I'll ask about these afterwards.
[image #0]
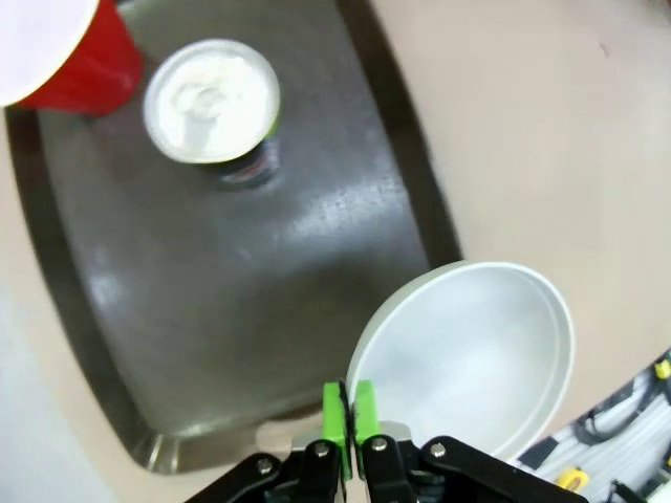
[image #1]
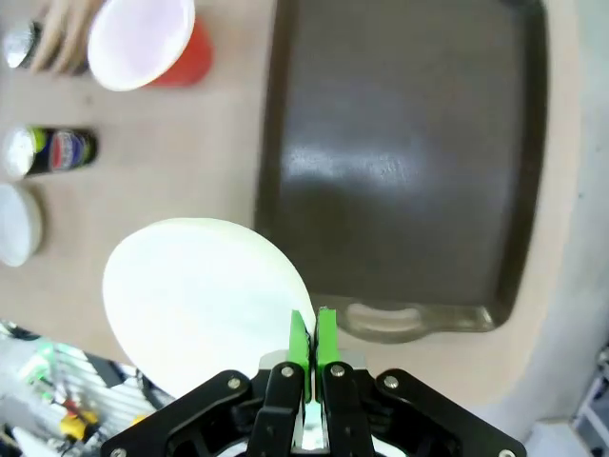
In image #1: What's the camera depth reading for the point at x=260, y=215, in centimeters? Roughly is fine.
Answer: Approximately 33 cm
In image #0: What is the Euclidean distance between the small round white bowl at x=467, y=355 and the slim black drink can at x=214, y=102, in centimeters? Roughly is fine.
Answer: Approximately 15 cm
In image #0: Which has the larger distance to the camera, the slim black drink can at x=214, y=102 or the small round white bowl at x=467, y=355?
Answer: The small round white bowl
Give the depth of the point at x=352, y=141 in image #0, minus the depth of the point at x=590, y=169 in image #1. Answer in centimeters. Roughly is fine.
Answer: -86 cm
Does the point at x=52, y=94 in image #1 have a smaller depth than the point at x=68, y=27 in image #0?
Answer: No
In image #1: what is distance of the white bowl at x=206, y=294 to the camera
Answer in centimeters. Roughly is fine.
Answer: Approximately 15 cm
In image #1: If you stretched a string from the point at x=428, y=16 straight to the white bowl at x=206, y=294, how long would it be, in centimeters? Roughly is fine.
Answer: Approximately 33 cm
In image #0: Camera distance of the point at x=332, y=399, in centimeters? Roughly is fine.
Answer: Approximately 13 cm
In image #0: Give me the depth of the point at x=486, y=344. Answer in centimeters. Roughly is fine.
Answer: Approximately 17 cm
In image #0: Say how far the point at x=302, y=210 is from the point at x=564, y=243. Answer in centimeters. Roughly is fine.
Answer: Approximately 26 cm
